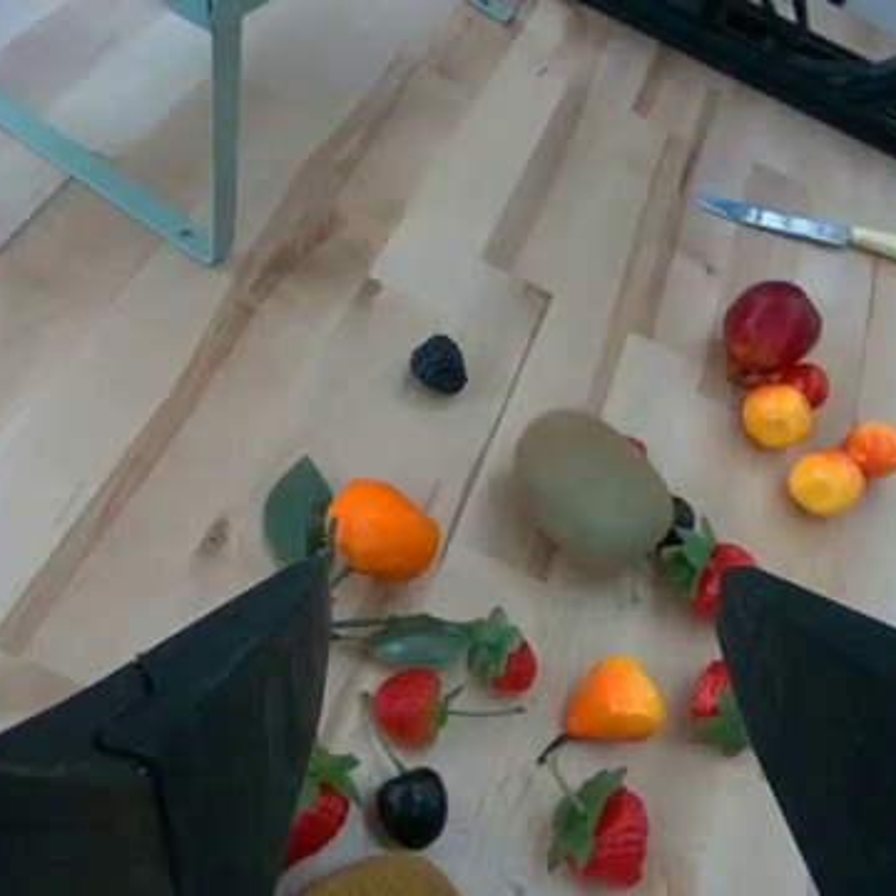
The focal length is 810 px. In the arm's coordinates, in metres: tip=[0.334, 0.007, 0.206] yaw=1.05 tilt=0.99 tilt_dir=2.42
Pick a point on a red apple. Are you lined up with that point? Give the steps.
Red apple: at (772, 314)
Where the gripper would land if it went straight down: (323, 833)
Offset right in the image: about 0.196 m
Offset up in the image: about 0.244 m
Image right, in the arm's axes = (cos(yaw), sin(yaw)) = (cos(1.05), sin(1.05)) = (0.498, 0.867)
Image up, in the arm's axes = (-sin(yaw), cos(yaw)) = (-0.867, 0.498)
Move = offset right * image right + offset up * image up = 0.196 * (0.498, 0.867) + 0.244 * (-0.867, 0.498) = (-0.114, 0.291) m
Target = tip + move = (0.334, 0.007) + (-0.114, 0.291) = (0.220, 0.298) m
Length of the move = sqrt((-0.114)^2 + 0.291^2) = 0.313 m
Lined up (within 0.02 m)? 0.313 >= 0.02, so no
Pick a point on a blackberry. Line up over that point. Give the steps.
Blackberry: at (434, 359)
Where the gripper would land if it went straight down: (323, 833)
Offset right in the image: about 0.028 m
Offset up in the image: about 0.194 m
Image right, in the arm's axes = (cos(yaw), sin(yaw)) = (cos(1.05), sin(1.05)) = (0.498, 0.867)
Image up, in the arm's axes = (-sin(yaw), cos(yaw)) = (-0.867, 0.498)
Move = offset right * image right + offset up * image up = 0.028 * (0.498, 0.867) + 0.194 * (-0.867, 0.498) = (-0.154, 0.121) m
Target = tip + move = (0.334, 0.007) + (-0.154, 0.121) = (0.180, 0.128) m
Length of the move = sqrt((-0.154)^2 + 0.121^2) = 0.196 m
Lined up to begin with (within 0.02 m)? 0.196 >= 0.02, so no
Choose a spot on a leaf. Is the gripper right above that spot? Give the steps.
Leaf: at (302, 494)
Where the gripper would land if it went straight down: (323, 833)
Offset right in the image: about -0.019 m
Offset up in the image: about 0.126 m
Image right, in the arm's axes = (cos(yaw), sin(yaw)) = (cos(1.05), sin(1.05)) = (0.498, 0.867)
Image up, in the arm's axes = (-sin(yaw), cos(yaw)) = (-0.867, 0.498)
Move = offset right * image right + offset up * image up = -0.019 * (0.498, 0.867) + 0.126 * (-0.867, 0.498) = (-0.119, 0.046) m
Target = tip + move = (0.334, 0.007) + (-0.119, 0.046) = (0.215, 0.053) m
Length of the move = sqrt((-0.119)^2 + 0.046^2) = 0.128 m
Lined up (within 0.02 m)? 0.128 >= 0.02, so no
